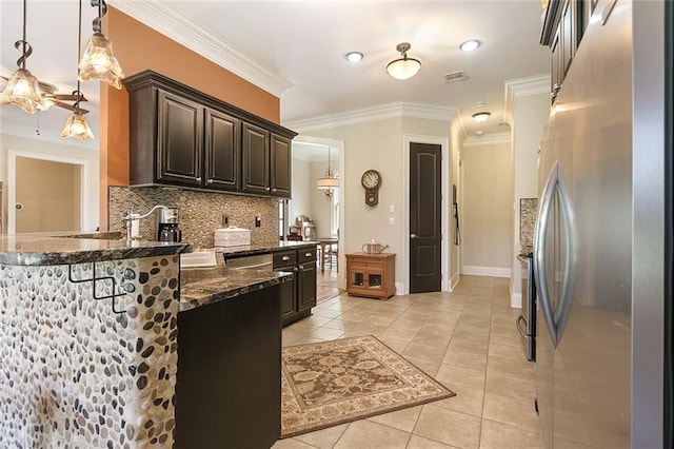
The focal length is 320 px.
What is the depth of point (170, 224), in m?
2.92
